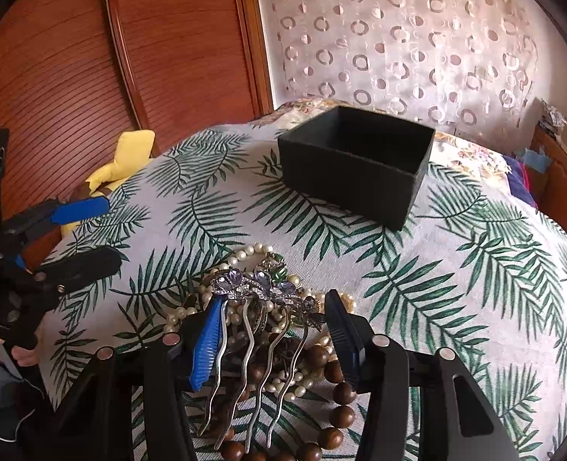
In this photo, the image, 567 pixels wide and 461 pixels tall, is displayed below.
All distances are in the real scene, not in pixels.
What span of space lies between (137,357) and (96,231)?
262mm

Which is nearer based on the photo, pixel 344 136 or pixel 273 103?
pixel 344 136

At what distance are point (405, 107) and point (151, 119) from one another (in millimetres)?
1826

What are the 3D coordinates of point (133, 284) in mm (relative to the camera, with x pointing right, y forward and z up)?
(-133, 173, -48)

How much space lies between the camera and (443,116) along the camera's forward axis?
1.400 meters

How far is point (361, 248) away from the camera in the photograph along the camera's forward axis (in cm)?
17.5

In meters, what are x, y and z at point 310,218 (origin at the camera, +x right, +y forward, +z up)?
(0.024, 0.205, 0.011)

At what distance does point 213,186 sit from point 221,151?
9.4 cm

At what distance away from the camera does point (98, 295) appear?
6.55 inches

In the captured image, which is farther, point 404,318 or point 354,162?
point 354,162

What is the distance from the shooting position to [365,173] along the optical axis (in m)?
0.167

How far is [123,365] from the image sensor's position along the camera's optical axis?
0.060 m

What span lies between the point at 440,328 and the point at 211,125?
1158 millimetres

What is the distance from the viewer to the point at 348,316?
0.303 feet

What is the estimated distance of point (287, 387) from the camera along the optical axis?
10.6 cm

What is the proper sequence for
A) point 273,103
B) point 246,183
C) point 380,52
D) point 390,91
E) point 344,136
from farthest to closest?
1. point 273,103
2. point 390,91
3. point 380,52
4. point 344,136
5. point 246,183

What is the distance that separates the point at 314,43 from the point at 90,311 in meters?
2.229

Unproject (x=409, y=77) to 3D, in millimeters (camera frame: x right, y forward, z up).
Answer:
(1004, 1350, 1207)

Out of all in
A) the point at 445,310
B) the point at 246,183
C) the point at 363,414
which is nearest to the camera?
the point at 363,414

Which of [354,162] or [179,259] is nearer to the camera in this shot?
[354,162]

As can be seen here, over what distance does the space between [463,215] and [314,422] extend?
0.224m

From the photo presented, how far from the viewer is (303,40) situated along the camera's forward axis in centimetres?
153.8

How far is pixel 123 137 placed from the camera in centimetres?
46.5
